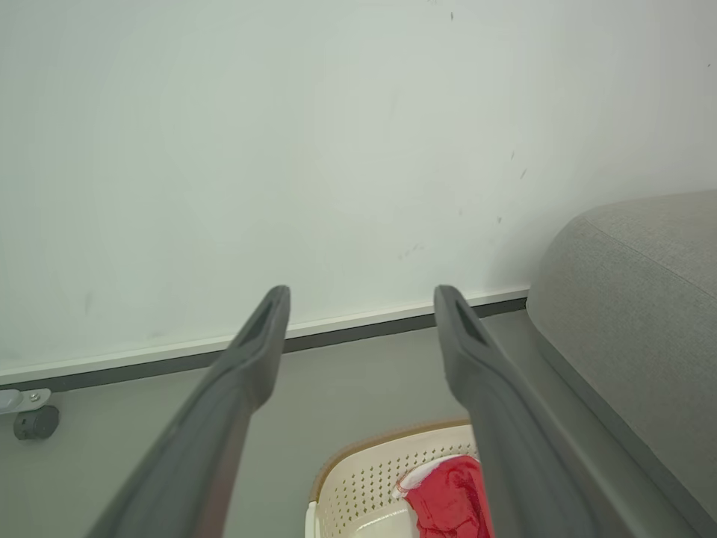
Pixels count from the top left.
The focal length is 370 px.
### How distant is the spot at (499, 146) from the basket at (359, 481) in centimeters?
57 cm.

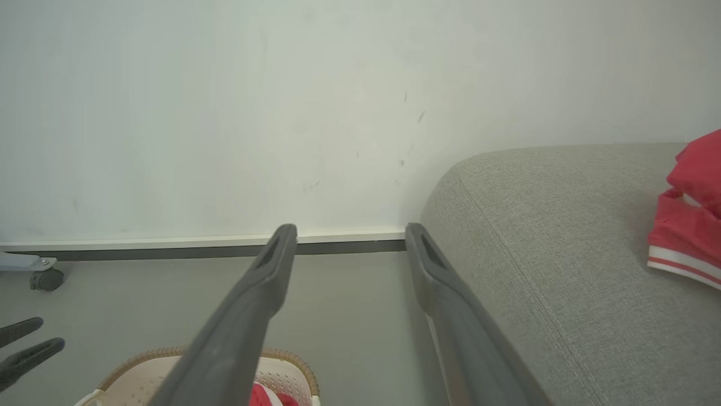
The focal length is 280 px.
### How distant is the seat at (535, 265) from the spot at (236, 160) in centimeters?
53 cm.

